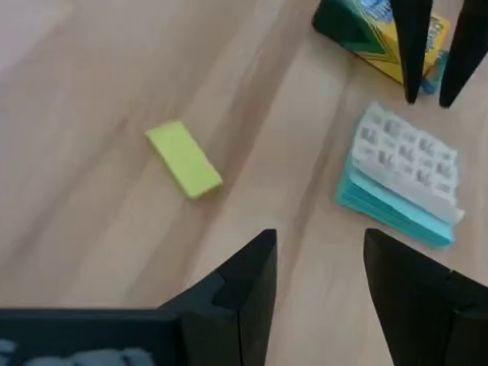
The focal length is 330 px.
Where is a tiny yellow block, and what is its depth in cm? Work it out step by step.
Position in the image: (184, 161)
Endpoints: (168, 168), (200, 147)
Size in pixels = √((200 − 168)² + (168 − 147)²) = 38 px
Real size ≈ 2.1 cm
Depth = focal length × real size / size in pixels = 330 × 2.1 / 38 = 18.2 cm
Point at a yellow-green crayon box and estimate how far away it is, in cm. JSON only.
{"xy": [383, 37], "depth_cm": 24.6}
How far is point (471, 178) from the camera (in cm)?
24.1
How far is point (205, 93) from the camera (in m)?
0.207
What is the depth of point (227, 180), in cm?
18.5
